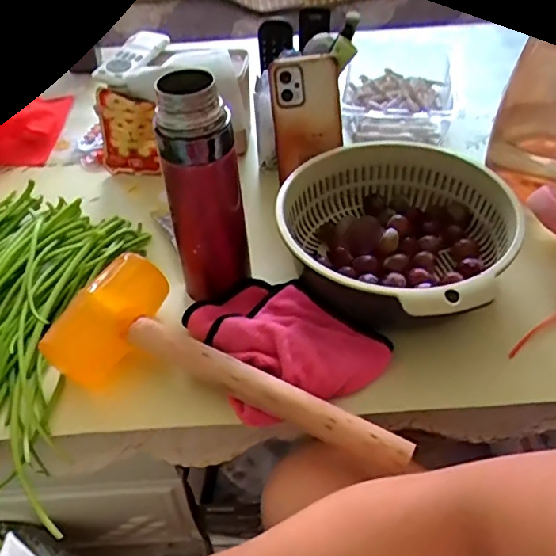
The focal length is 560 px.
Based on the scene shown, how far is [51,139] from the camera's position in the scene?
2.632ft

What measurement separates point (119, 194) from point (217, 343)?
31.2 cm

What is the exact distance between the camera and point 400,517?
32.8cm

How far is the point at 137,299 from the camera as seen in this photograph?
507 mm

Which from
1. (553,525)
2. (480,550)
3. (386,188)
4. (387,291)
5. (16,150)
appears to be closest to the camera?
(553,525)

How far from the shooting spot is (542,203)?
545 mm

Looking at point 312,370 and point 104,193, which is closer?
point 312,370

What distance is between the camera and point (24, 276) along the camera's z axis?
536 millimetres

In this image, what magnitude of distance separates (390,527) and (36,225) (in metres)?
0.465

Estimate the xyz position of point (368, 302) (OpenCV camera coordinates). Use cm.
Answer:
(7.6, 2.1, 46.6)

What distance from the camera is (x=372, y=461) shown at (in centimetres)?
40.6

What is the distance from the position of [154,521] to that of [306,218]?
1.360ft

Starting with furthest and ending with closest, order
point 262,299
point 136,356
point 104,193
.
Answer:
point 104,193
point 262,299
point 136,356

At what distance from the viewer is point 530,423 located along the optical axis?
484 millimetres

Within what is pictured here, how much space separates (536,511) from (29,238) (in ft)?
1.682

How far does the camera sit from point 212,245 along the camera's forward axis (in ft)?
1.684

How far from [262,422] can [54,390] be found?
189 mm

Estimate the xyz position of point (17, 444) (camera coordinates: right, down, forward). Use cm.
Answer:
(-21.2, 13.6, 45.3)

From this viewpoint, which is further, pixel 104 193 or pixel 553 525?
pixel 104 193

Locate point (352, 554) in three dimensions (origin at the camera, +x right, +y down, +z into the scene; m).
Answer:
(0.045, 0.168, 0.339)

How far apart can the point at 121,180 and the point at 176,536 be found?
1.527 ft

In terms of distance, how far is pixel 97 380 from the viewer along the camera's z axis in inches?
18.97
